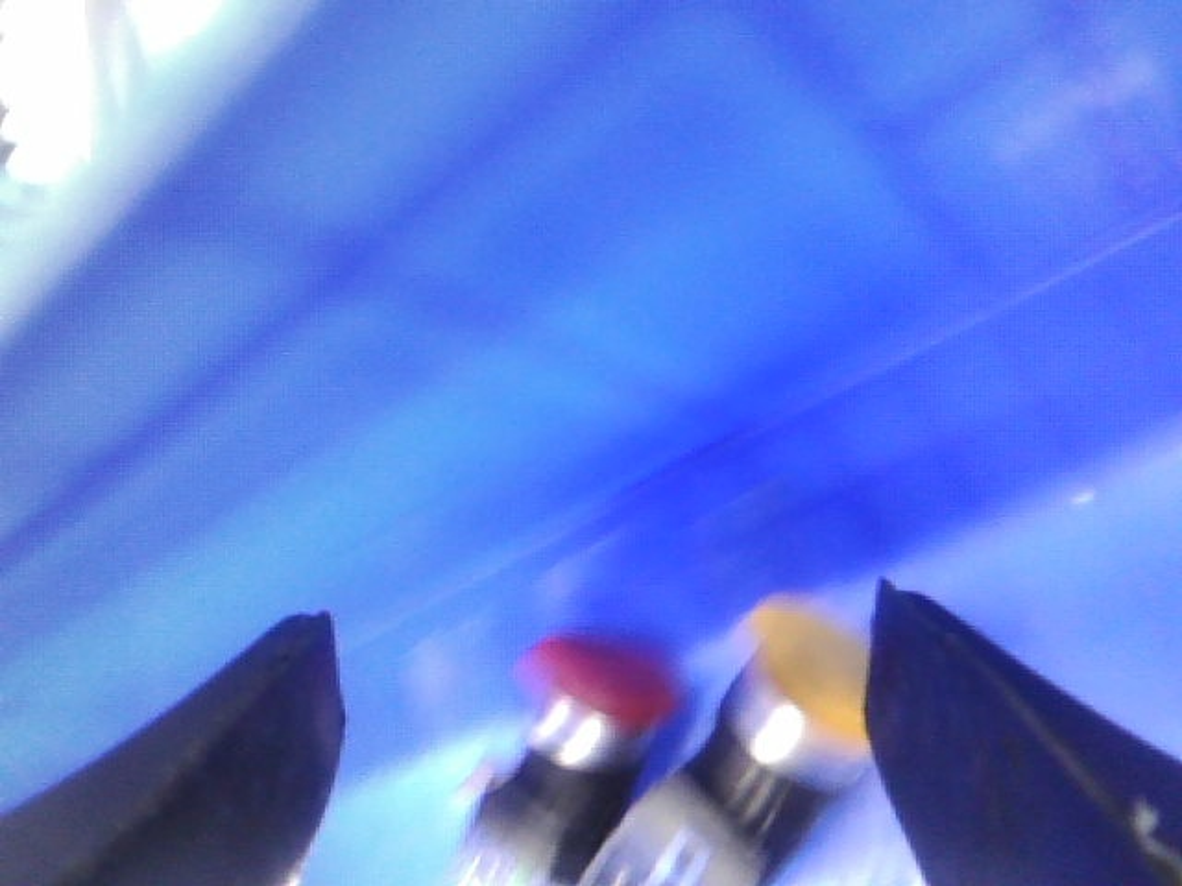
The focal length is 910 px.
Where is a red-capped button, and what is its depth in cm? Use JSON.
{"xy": [617, 678], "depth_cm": 21.0}
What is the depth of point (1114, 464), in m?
0.188
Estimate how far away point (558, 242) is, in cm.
14.9
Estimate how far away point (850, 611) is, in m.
0.213
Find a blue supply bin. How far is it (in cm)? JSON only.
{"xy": [466, 327], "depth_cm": 16.3}
